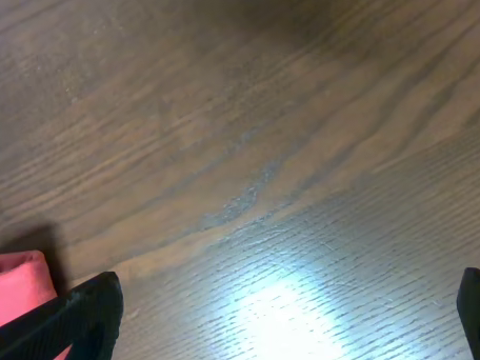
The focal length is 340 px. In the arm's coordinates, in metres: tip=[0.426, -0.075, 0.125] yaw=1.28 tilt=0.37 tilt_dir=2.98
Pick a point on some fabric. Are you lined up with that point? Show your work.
Fabric: pixel (3, 286)
Going straight down, the gripper lands at: (298, 212)
Offset right in the image ~ -0.187 m
Offset up in the image ~ -0.046 m
Image right, in the arm's axes = (cos(yaw), sin(yaw)) = (cos(1.28), sin(1.28)) = (0.287, 0.958)
Image up, in the arm's axes = (-sin(yaw), cos(yaw)) = (-0.958, 0.287)
Move = offset right * image right + offset up * image up = -0.187 * (0.287, 0.958) + (-0.046) * (-0.958, 0.287) = (-0.010, -0.192) m
New position = tip + move = (0.426, -0.075) + (-0.010, -0.192) = (0.416, -0.267) m
Length of the move = sqrt((-0.010)**2 + (-0.192)**2) = 0.192 m
Lined up (within 0.02 m)? 0.192 >= 0.02, so no
